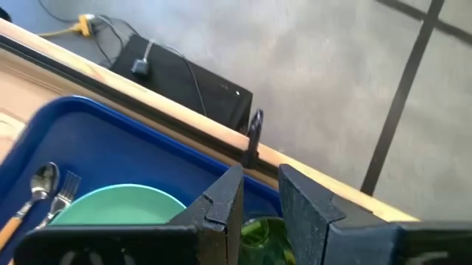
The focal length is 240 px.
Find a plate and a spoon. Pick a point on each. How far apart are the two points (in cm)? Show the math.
Plate: at (123, 203), depth ~ 36.8 cm
Spoon: at (45, 179), depth ~ 36.6 cm
Difference across the image ~ 12.6 cm
Depth difference = 36.8 - 36.6 = 0.2 cm
Straight-line distance = sqrt(difference across the image**2 + depth difference**2) = sqrt(12.6**2 + 0.2**2) = 12.6 cm
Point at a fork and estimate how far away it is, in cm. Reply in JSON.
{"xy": [63, 199], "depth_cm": 37.1}
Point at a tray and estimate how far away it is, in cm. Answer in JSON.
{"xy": [79, 135], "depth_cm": 39.1}
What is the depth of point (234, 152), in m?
0.392
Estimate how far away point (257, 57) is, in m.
1.360
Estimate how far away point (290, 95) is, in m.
1.335
